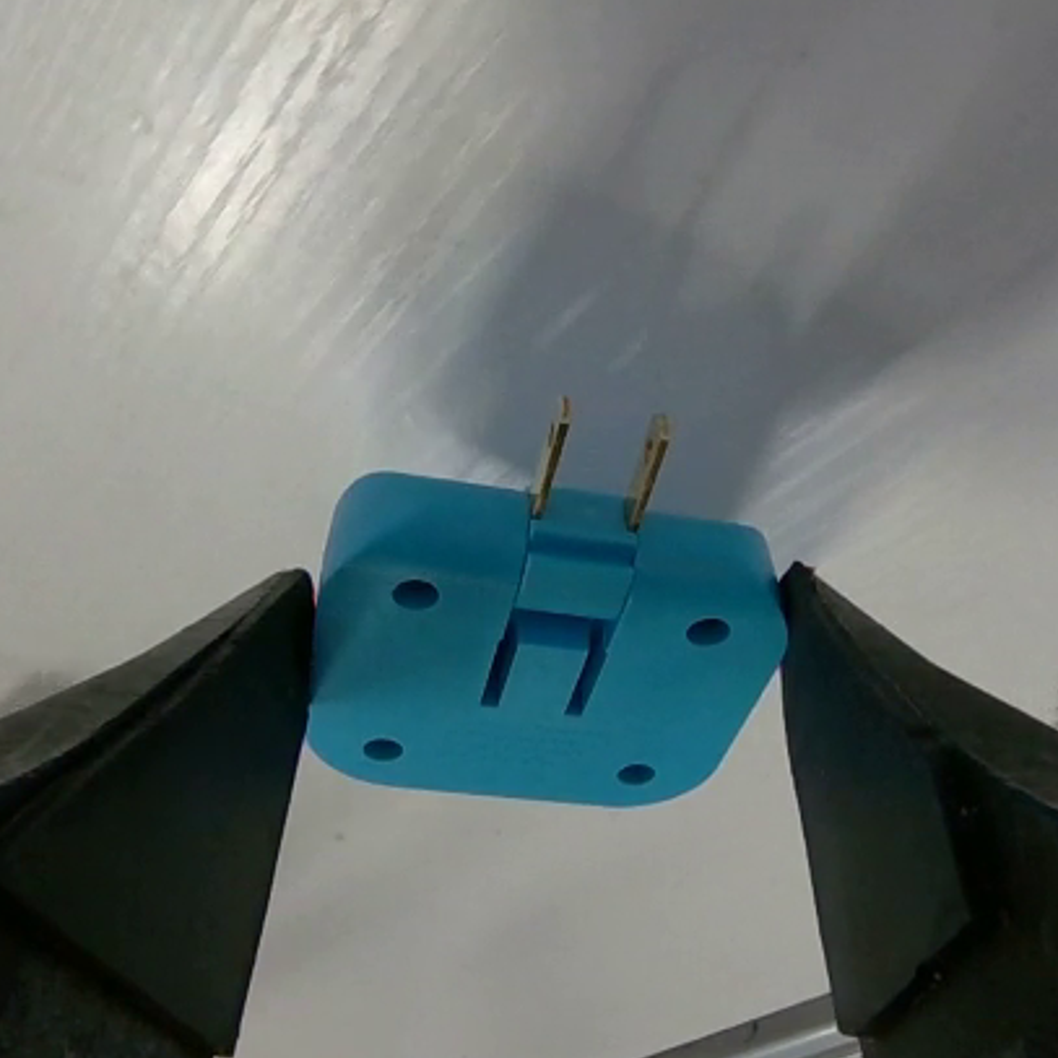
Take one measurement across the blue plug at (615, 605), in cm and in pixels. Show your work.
True size: about 6.0 cm
Edges: (324, 581), (783, 619)
Size in the image = sqrt((783 - 324)^2 + (619 - 581)^2) = 461 px
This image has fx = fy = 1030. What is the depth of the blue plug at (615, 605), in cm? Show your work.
Distance from the camera = focal length * true size / size in the image = 1030 * 6.0 / 461 = 13.4 cm
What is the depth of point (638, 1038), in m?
0.319
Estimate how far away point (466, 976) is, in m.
0.309
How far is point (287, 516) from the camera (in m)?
0.197
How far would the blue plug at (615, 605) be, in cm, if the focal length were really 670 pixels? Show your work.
Distance from the camera = focal length * true size / size in the image = 670 * 6.0 / 461 = 8.7 cm
